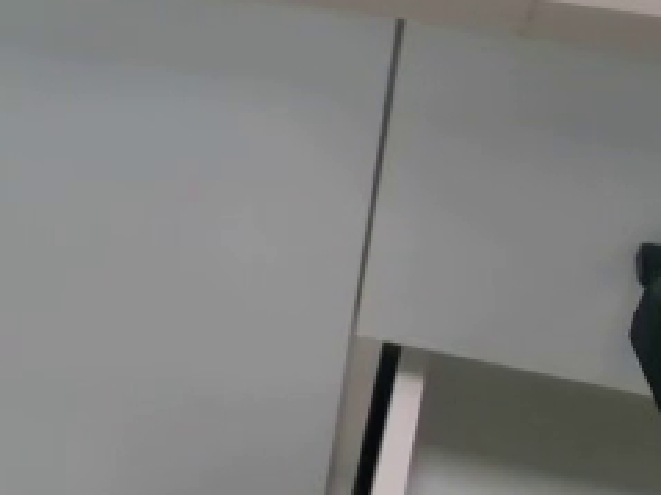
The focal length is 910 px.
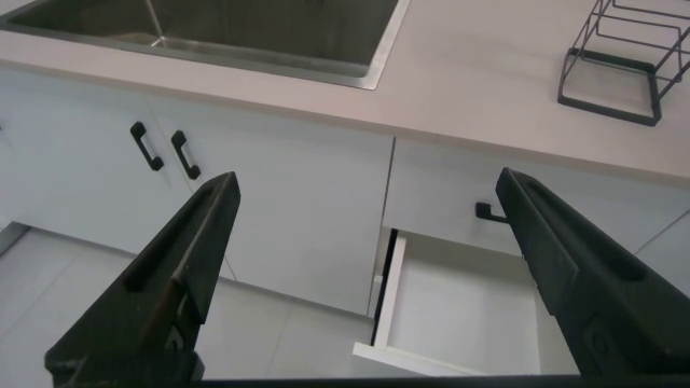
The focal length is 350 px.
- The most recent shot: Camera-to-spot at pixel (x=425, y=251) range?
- 0.77 m
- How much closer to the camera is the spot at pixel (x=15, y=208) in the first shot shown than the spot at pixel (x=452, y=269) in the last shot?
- 0.27 m
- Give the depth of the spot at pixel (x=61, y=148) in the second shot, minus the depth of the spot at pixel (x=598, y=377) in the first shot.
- 0.15 m
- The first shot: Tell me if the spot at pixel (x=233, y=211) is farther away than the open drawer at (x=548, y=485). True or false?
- false
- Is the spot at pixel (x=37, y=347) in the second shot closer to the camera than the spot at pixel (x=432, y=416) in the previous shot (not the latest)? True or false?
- false
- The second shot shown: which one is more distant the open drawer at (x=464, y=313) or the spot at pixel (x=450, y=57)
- the open drawer at (x=464, y=313)
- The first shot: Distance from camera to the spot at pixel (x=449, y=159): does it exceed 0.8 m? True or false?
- false
